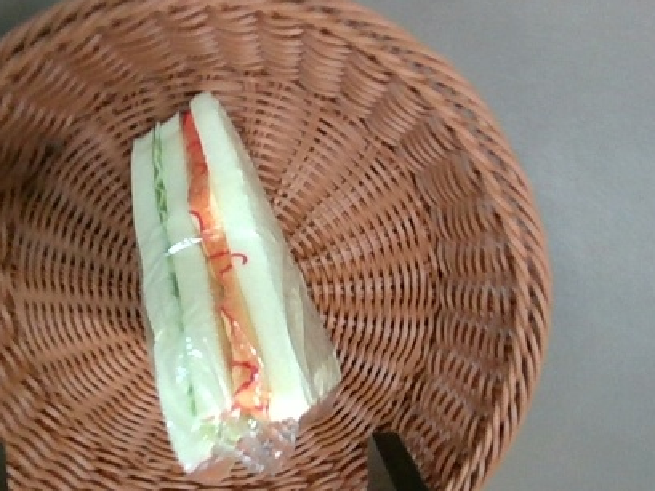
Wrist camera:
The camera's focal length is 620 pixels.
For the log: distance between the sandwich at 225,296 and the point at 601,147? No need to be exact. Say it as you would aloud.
twenty-one centimetres
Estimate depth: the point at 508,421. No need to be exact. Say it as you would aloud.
twenty-nine centimetres
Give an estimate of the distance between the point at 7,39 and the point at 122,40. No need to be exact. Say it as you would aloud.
five centimetres
